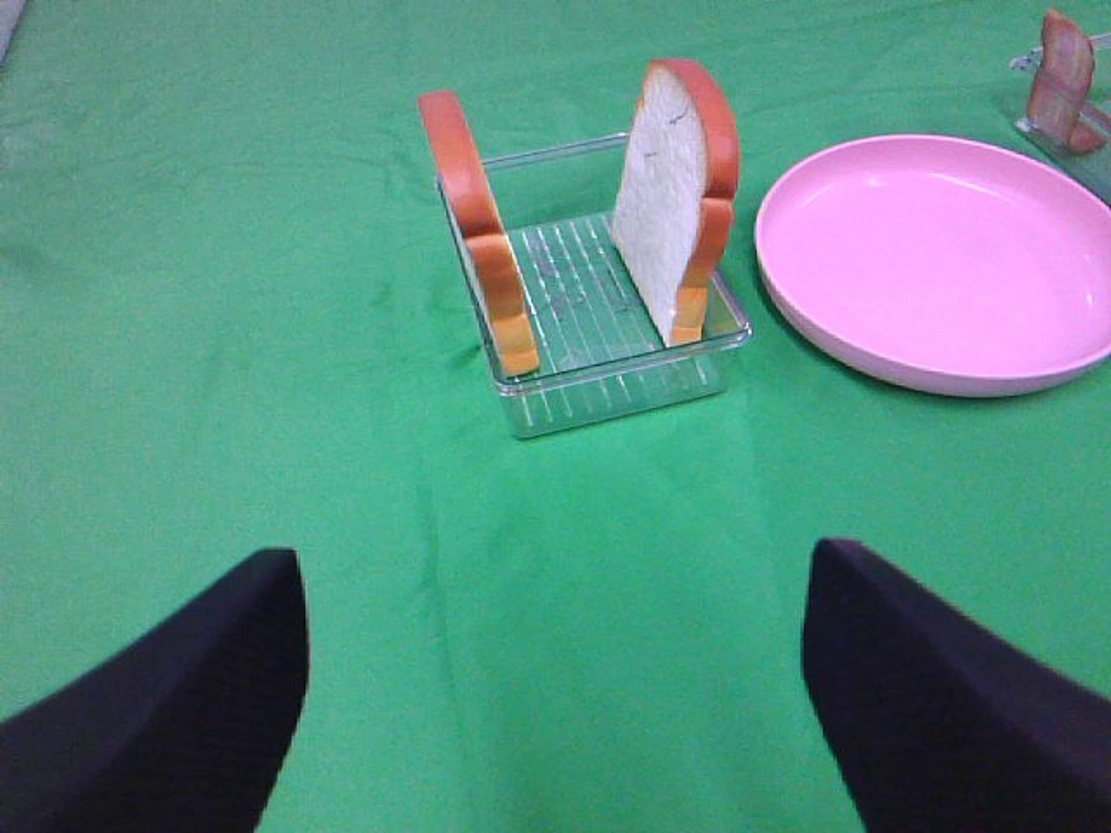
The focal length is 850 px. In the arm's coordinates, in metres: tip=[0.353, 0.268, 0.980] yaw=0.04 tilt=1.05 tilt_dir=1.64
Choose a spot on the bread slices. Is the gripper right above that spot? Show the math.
Bread slices: at (681, 191)
Spot straight below the gripper: below the picture
Offset right in the picture ~ 0.061 m
Offset up in the picture ~ 0.290 m
Picture right, in the arm's axes = (cos(yaw), sin(yaw)) = (cos(0.04), sin(0.04)) = (0.999, 0.040)
Picture up, in the arm's axes = (-sin(yaw), cos(yaw)) = (-0.040, 0.999)
Move = offset right * picture right + offset up * picture up = 0.061 * (0.999, 0.040) + 0.290 * (-0.040, 0.999) = (0.049, 0.292) m
Goal = tip + move = (0.353, 0.268) + (0.049, 0.292) = (0.402, 0.560) m
Distance to move = sqrt(0.049**2 + 0.292**2) = 0.296 m
Lined up (within 0.02 m)? 0.296 >= 0.02, so no
